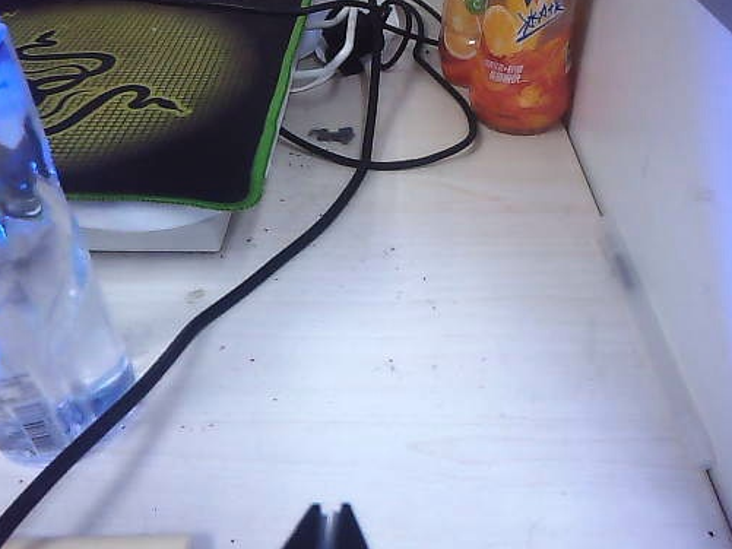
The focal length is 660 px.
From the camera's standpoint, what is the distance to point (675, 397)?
27.0cm

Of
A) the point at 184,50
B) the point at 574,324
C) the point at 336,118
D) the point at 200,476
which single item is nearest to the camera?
the point at 200,476

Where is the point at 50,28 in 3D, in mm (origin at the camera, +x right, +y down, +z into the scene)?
(-186, -146, 396)

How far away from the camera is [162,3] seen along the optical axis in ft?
1.380

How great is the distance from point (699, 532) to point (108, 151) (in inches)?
10.81

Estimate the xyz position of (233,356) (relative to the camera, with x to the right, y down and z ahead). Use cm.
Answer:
(-5.7, 3.5, 29.0)

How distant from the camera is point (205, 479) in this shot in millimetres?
248

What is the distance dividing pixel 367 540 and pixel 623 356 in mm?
136

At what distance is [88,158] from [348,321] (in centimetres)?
13.3

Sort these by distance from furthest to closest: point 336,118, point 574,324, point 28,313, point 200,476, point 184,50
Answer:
point 336,118, point 184,50, point 574,324, point 200,476, point 28,313

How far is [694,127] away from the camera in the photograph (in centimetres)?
26.3

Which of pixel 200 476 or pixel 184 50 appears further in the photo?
pixel 184 50

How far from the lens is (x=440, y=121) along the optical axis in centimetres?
44.0

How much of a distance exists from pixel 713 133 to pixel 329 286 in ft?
0.583

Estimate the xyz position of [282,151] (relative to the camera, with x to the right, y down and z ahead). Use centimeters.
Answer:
(-5.2, -7.7, 41.5)

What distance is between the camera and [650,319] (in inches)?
11.80

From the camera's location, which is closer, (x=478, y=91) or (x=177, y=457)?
(x=177, y=457)

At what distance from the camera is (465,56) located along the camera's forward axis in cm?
45.6

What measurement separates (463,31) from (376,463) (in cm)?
31.6

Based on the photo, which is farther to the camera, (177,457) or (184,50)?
(184,50)

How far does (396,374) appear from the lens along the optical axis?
0.282 metres

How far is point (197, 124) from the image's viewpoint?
307 millimetres

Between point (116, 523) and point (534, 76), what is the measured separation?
324mm
